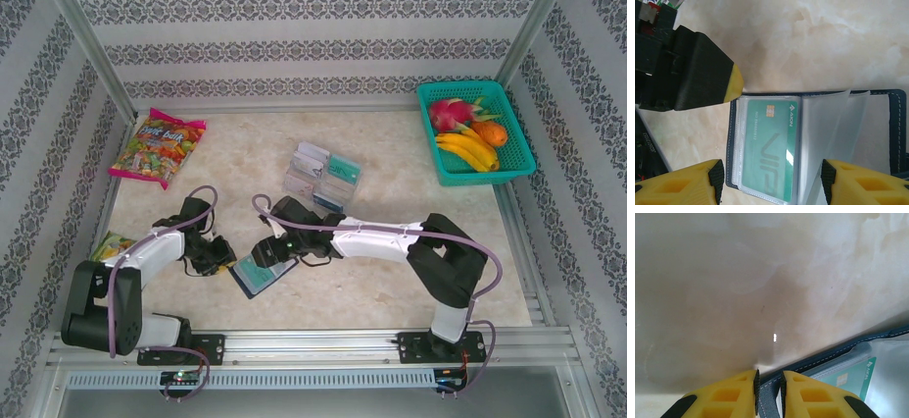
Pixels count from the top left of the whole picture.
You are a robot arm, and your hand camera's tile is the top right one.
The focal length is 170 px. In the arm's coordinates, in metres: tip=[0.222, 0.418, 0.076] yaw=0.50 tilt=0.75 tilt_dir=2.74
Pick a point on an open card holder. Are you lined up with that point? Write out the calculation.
Open card holder: pixel (897, 128)
Spot straight below the gripper: (805, 153)
Error right in the image ~ 0.066 m
Error up in the image ~ 0.020 m
Image right, in the arm's axes = (cos(yaw), sin(yaw)) = (cos(0.50), sin(0.50)) = (0.878, 0.479)
Image up, in the arm's axes = (-sin(yaw), cos(yaw)) = (-0.479, 0.878)
Move = error right * image right + error up * image up = 0.066 * (0.878, 0.479) + 0.020 * (-0.479, 0.878) = (0.048, 0.049) m
New position = tip + move = (0.222, 0.418) + (0.048, 0.049) = (0.270, 0.467) m
Length of the move = sqrt(0.048**2 + 0.049**2) = 0.069 m
Lined up (within 0.02 m)? 0.069 >= 0.02, so no
